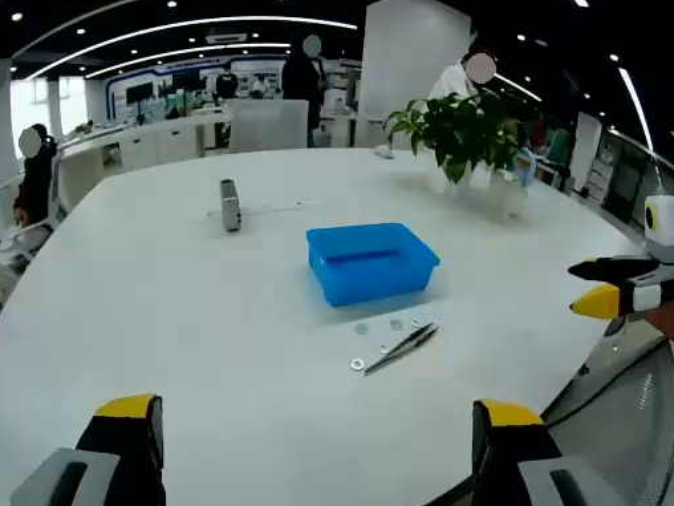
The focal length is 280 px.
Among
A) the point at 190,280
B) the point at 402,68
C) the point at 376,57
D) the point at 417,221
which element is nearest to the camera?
the point at 190,280

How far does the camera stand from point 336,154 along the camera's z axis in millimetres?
1060

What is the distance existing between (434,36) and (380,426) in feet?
10.518

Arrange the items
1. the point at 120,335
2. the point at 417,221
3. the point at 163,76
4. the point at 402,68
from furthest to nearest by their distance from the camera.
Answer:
the point at 163,76 → the point at 402,68 → the point at 417,221 → the point at 120,335

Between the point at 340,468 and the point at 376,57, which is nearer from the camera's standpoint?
the point at 340,468

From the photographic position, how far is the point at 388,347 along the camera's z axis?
12.39 inches

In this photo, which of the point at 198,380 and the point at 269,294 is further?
the point at 269,294

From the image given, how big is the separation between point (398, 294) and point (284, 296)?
0.161 metres

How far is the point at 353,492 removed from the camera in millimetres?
172

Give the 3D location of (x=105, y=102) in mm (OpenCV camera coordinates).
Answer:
(-4340, -2965, 3399)

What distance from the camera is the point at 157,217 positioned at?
0.533 metres

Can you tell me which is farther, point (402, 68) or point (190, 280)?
point (402, 68)

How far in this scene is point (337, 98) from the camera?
10.028 feet

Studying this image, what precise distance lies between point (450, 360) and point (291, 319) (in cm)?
20.3

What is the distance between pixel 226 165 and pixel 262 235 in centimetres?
50.9

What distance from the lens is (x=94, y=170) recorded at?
90.14 inches

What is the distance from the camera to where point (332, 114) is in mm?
2728

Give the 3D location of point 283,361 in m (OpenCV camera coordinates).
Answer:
(-0.057, 0.118, 0.284)

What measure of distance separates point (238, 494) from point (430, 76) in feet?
10.057

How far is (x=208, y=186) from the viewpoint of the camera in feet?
2.281

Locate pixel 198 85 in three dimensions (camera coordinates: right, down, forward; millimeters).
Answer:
(-2434, -3058, 3953)

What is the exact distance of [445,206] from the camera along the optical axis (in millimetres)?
719

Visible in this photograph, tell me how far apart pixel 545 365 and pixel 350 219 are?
452 mm
